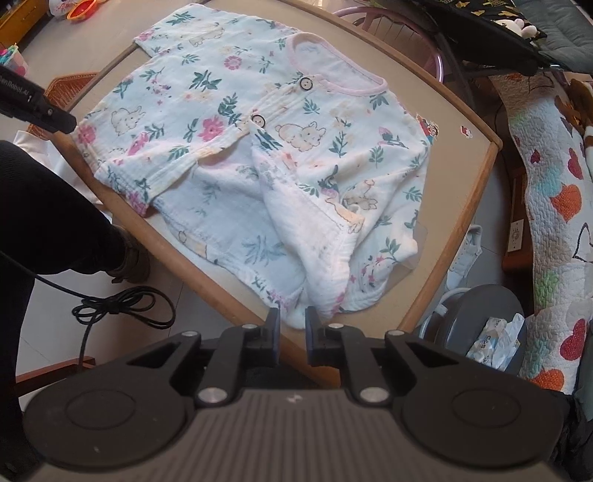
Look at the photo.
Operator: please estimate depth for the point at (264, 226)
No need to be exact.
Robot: Estimated at 229 mm.
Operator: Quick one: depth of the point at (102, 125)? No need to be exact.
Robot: Maybe 234 mm.
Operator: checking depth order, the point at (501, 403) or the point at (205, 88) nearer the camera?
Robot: The nearer one is the point at (501, 403).
